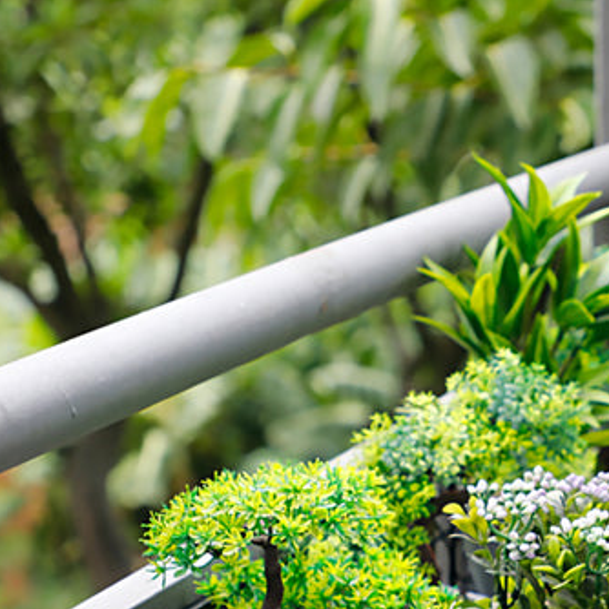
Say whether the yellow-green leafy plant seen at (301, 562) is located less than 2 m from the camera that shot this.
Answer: yes
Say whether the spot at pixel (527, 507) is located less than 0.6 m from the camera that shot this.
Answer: no
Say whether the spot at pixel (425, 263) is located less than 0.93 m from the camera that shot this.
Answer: no
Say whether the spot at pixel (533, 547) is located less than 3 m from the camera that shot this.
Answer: yes
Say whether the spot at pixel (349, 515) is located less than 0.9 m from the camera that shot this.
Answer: no
